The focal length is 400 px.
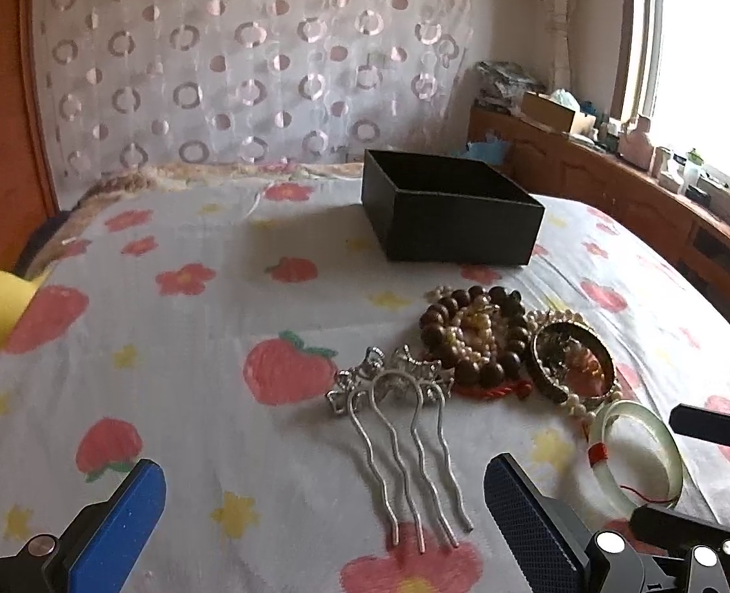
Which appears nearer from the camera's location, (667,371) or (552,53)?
(667,371)

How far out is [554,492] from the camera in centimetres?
14.8

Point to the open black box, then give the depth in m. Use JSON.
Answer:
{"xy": [448, 213], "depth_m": 0.277}

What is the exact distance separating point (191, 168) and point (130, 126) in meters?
0.80

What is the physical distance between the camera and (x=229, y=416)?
16.6 centimetres

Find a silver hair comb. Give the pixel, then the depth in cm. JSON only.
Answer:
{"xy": [396, 380], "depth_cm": 18.7}

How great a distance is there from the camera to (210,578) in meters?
0.10

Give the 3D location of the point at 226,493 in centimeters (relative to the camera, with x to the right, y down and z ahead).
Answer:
(-5.4, 7.6, 13.4)

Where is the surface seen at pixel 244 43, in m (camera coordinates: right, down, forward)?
(-0.541, -1.267, 1.600)

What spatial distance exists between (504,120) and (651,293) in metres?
1.87

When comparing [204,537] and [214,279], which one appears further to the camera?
[214,279]

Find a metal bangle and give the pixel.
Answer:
(575,362)

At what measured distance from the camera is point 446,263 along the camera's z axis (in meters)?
0.30

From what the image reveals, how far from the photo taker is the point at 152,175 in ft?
3.65

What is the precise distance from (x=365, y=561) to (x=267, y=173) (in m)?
1.31

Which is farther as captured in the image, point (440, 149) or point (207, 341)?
point (440, 149)

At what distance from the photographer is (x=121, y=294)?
236mm

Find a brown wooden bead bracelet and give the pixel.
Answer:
[474,322]

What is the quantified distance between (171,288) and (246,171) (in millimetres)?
1165

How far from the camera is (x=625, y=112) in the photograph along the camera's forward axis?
1536mm

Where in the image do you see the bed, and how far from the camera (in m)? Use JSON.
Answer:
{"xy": [211, 322], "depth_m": 0.220}

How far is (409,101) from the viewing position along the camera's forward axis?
1995 mm
